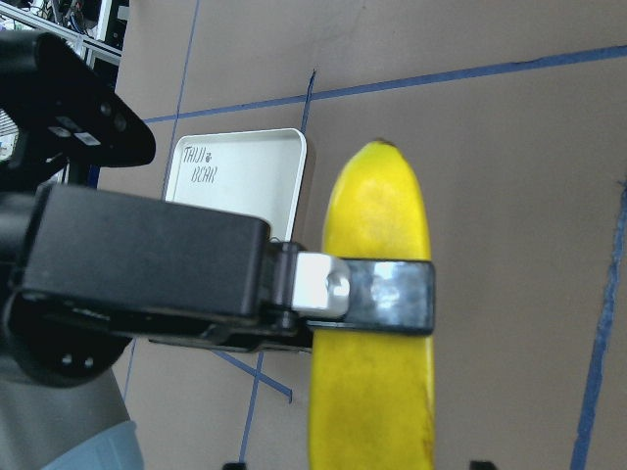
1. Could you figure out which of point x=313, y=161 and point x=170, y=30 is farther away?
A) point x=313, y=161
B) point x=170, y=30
B)
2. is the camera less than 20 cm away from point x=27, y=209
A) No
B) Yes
B)
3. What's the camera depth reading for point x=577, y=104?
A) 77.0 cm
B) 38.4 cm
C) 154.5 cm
B)
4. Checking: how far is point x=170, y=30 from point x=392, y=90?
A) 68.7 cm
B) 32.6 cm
A)
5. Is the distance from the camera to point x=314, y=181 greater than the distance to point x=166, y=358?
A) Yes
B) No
B)
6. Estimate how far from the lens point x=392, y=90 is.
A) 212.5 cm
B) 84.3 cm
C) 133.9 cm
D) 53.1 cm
D)
